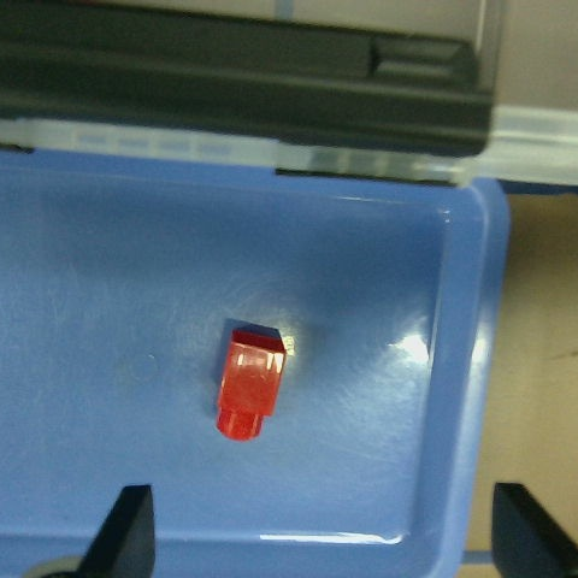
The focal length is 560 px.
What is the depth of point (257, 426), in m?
0.33
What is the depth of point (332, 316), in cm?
34.6
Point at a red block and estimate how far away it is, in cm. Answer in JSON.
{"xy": [257, 355], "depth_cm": 32.0}
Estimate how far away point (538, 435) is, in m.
0.38
